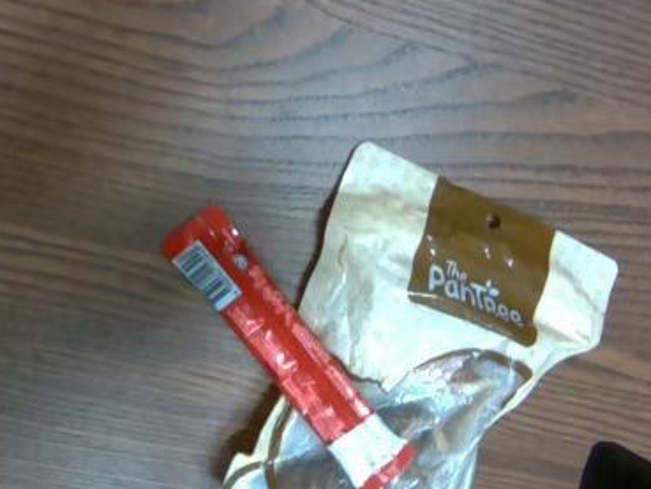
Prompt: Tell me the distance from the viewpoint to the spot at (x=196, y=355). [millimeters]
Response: 275mm.

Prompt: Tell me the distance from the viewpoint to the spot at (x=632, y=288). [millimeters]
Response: 320mm.

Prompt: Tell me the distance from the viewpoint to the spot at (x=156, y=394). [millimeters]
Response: 274mm.

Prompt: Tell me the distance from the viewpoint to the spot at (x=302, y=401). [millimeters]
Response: 268mm.

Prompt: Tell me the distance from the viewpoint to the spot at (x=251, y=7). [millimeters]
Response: 251mm.

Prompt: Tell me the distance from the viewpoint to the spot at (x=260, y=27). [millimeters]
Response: 254mm.

